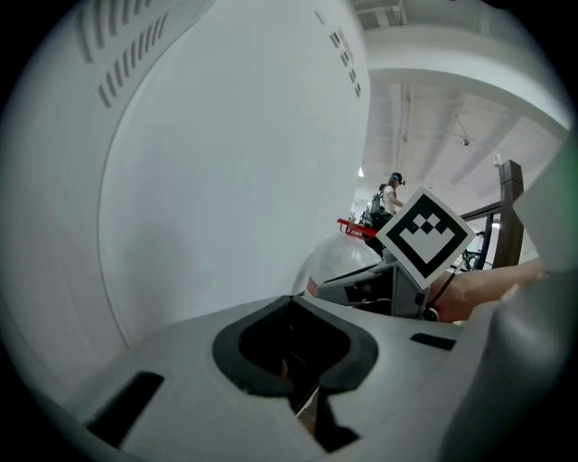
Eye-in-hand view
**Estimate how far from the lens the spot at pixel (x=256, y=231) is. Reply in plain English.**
From where the picture was taken, the spot at pixel (x=256, y=231) is about 34.2 cm away.

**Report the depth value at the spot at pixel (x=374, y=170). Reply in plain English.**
The estimated depth of the spot at pixel (x=374, y=170) from the camera is 514.5 cm.

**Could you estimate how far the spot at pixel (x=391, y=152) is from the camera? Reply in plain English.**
The estimated depth of the spot at pixel (x=391, y=152) from the camera is 362.5 cm.

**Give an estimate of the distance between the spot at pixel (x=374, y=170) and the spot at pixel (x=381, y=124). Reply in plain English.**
The spot at pixel (x=381, y=124) lies at a distance from the spot at pixel (x=374, y=170) of about 279.5 cm.

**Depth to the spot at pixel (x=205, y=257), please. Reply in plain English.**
The spot at pixel (x=205, y=257) has a depth from the camera of 25.0 cm.

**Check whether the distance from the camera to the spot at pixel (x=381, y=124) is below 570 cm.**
yes

